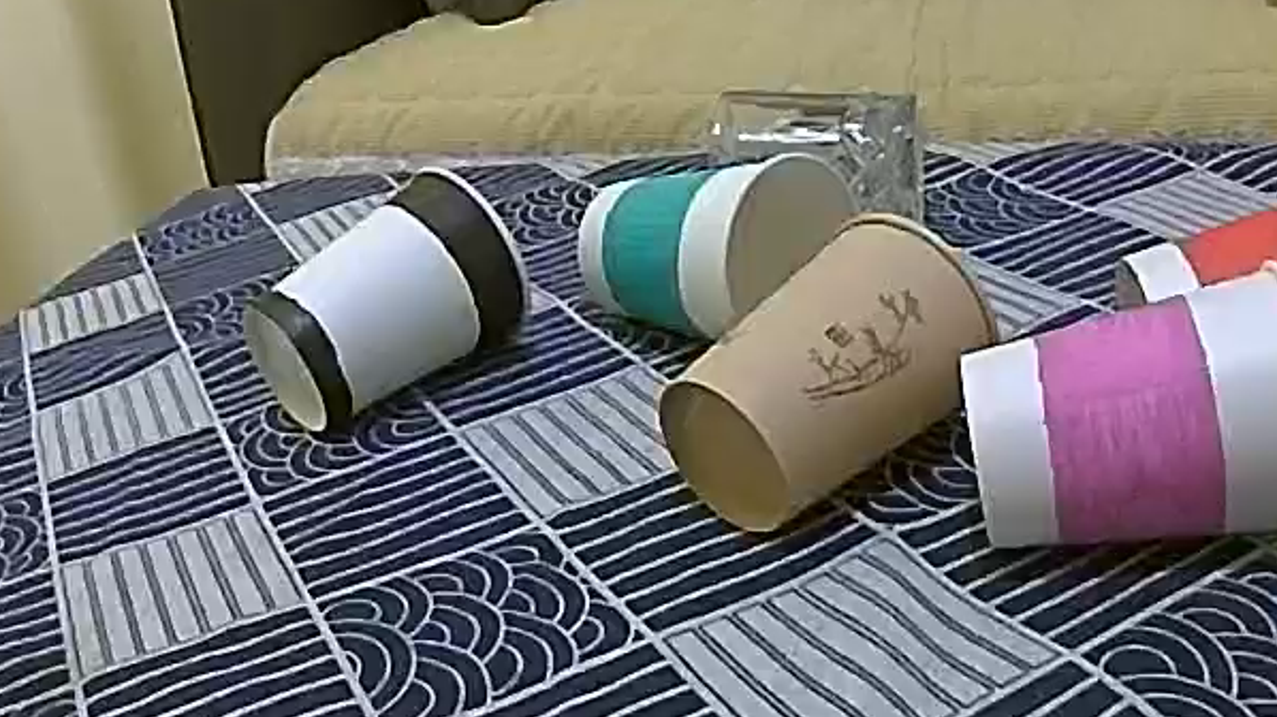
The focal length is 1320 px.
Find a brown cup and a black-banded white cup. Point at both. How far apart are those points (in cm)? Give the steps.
Brown cup: pixel (825, 365), depth ≈ 36.6 cm
Black-banded white cup: pixel (387, 308), depth ≈ 46.7 cm
Difference in the image plane ≈ 14.7 cm
Depth difference = 46.7 − 36.6 = 10.1 cm
Total distance = √(difference in the image plane² + depth difference²) = √(14.7² + 10.1²) = 17.8 cm
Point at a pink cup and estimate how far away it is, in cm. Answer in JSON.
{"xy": [1149, 440], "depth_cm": 31.5}
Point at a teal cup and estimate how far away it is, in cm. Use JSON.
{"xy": [699, 244], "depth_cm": 45.2}
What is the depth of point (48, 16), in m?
1.197
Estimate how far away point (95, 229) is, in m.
1.292
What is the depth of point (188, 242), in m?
0.711
